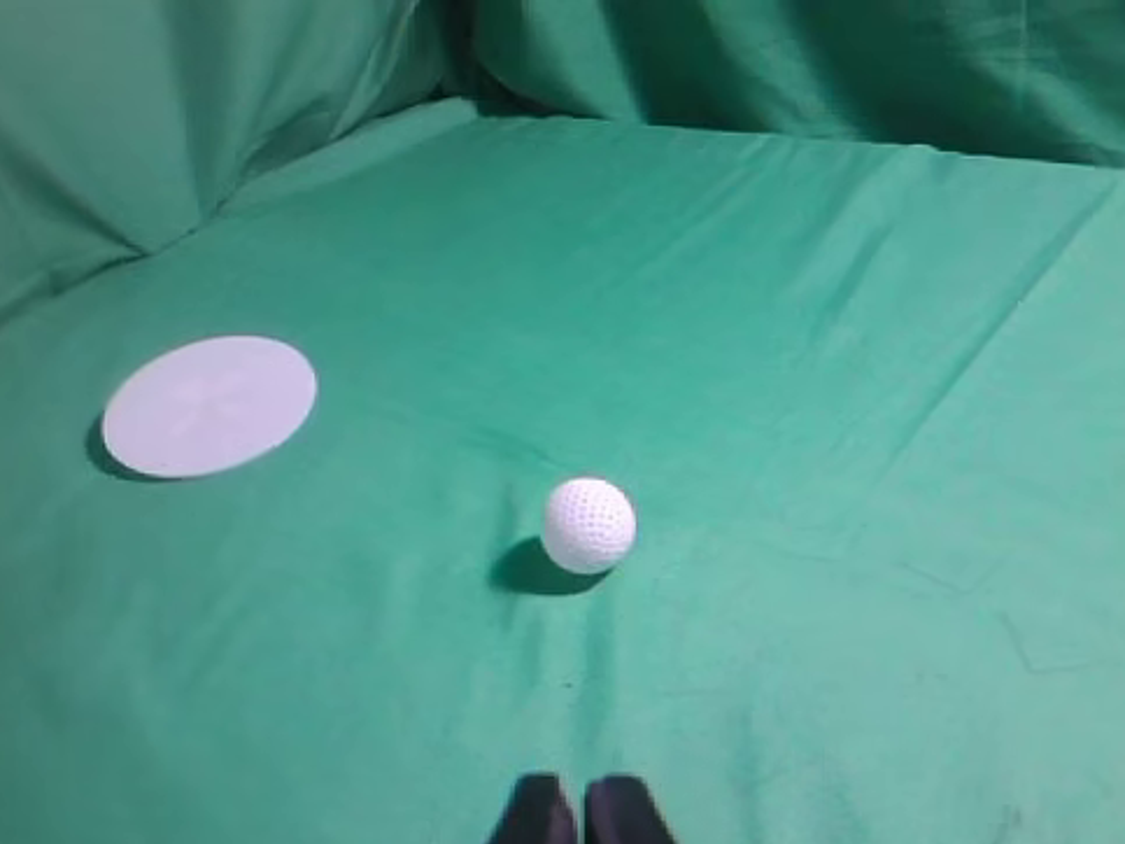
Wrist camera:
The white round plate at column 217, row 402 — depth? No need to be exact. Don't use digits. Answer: sixty-five centimetres
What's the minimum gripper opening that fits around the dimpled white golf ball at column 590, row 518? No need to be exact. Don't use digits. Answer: four centimetres
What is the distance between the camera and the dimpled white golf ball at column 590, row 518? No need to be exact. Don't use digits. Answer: forty-six centimetres
